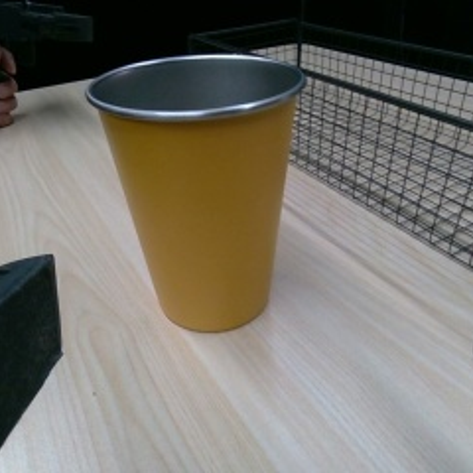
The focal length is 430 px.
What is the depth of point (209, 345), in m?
0.20
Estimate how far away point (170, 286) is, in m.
0.20
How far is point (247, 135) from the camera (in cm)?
14.7
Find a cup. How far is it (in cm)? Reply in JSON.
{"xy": [202, 182], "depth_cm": 15.5}
